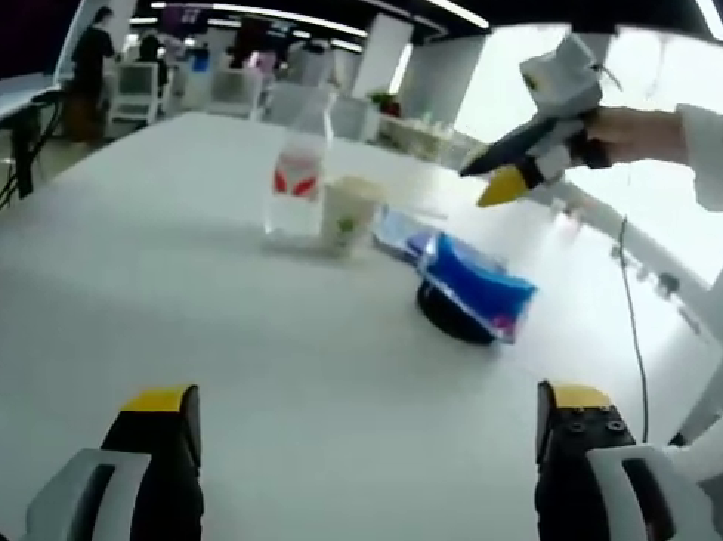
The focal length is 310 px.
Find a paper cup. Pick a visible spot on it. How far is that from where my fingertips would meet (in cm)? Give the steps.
Where the fingertips would meet: pixel (352, 375), depth ≈ 12.4 cm
Paper cup: pixel (352, 200), depth ≈ 32.9 cm
Ahead = object depth - fingertip depth = 32.9 - 12.4 = 20.5 cm
Right of the fingertips ≈ -0.4 cm
Down from the fingertips ≈ -10.8 cm
Total distance = √(ahead² + right² + down²) = √(20.5² + (-0.4)² + (-10.8)²) = 23.2 cm
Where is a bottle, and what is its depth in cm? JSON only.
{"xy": [293, 207], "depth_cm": 32.5}
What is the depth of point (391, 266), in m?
0.382
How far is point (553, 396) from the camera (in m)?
0.085
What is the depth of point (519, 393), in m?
0.247
